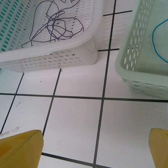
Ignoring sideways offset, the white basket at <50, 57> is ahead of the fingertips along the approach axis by 0.148 m.
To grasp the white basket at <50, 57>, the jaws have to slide left.
